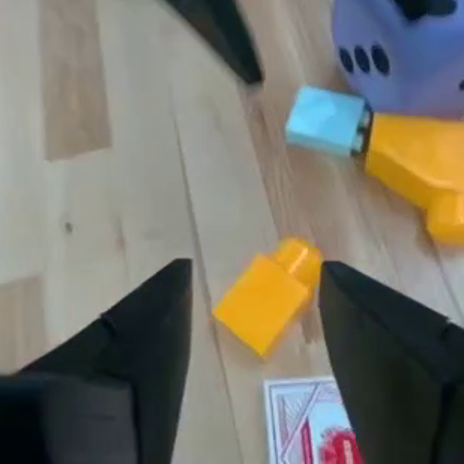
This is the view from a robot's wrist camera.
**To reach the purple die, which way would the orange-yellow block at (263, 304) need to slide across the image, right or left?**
right

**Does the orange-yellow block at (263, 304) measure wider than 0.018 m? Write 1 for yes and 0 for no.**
1

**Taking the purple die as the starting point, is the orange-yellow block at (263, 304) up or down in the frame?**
down

